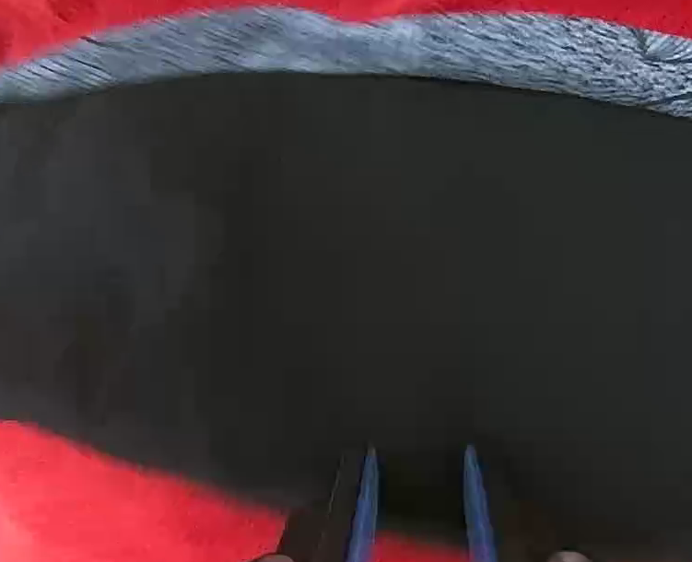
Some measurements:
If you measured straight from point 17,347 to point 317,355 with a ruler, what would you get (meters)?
Best guess: 0.118 meters.
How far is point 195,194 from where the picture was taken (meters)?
Around 0.165 meters.
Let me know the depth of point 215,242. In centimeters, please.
About 16.0 centimeters from the camera.
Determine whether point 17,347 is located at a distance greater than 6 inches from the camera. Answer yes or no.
yes
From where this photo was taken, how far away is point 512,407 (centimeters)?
Its depth is about 12.5 centimeters.
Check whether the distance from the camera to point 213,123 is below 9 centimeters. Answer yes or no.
no
